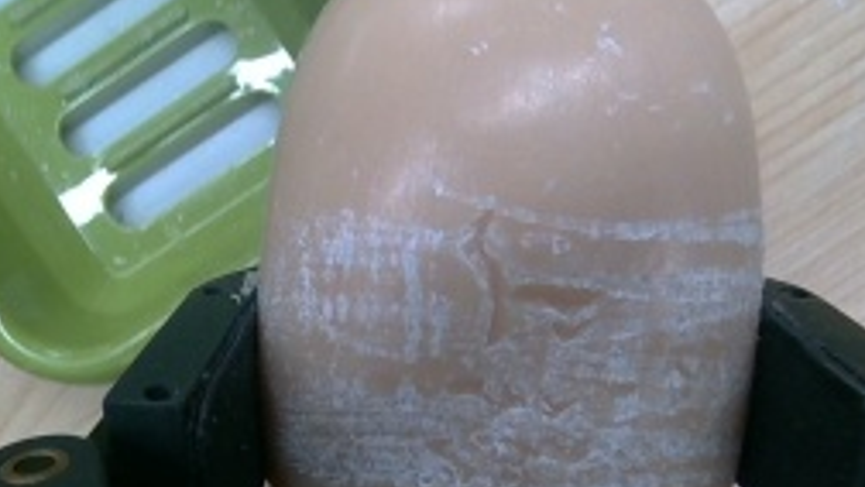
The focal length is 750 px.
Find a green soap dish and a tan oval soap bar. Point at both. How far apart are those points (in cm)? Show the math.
Green soap dish: at (36, 49), depth ~ 15.5 cm
Tan oval soap bar: at (513, 255), depth ~ 6.8 cm
Gap in the image plane ~ 10.2 cm
Depth gap = 15.5 - 6.8 = 8.7 cm
Total distance = sqrt(gap in the image plane**2 + depth gap**2) = sqrt(10.2**2 + 8.7**2) = 13.4 cm
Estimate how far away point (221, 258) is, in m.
0.155
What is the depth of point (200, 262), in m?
0.155
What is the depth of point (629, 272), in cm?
6.9
